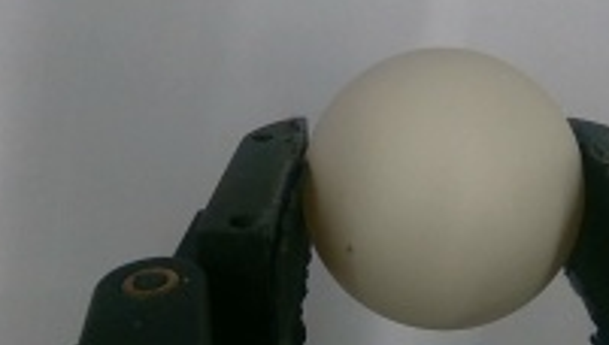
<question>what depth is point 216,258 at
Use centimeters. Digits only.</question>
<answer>6.9</answer>
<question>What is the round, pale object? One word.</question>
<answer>Ball</answer>
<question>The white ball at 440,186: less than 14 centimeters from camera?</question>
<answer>Yes</answer>
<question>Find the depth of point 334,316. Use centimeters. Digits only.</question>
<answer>19.5</answer>
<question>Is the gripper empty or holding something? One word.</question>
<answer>Holding</answer>
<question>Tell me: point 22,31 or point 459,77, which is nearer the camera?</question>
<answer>point 459,77</answer>
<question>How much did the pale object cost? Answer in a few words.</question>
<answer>Can't tell from the photo.</answer>
